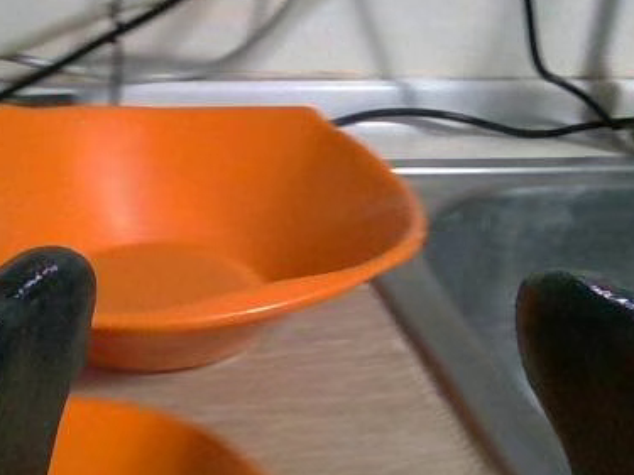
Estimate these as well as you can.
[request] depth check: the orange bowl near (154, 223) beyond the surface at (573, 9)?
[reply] No
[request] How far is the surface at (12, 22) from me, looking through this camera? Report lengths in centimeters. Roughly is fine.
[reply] About 40 cm
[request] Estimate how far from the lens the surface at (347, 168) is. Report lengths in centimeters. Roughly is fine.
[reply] About 30 cm
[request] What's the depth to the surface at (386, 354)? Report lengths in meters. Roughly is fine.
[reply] About 0.26 m
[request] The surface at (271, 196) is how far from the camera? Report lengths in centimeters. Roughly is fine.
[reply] About 31 cm
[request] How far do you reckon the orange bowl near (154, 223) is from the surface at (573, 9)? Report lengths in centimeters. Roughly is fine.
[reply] About 37 cm
